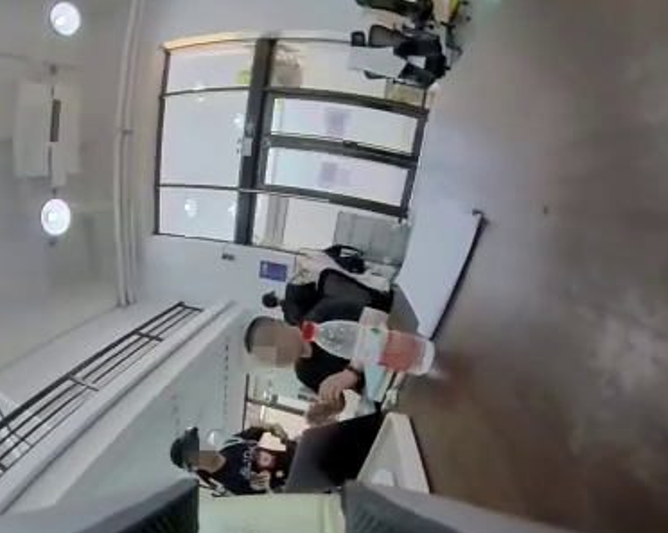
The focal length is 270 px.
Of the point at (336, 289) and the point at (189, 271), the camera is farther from the point at (189, 271).
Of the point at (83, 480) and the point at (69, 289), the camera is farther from the point at (69, 289).
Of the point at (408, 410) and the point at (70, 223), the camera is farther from the point at (70, 223).
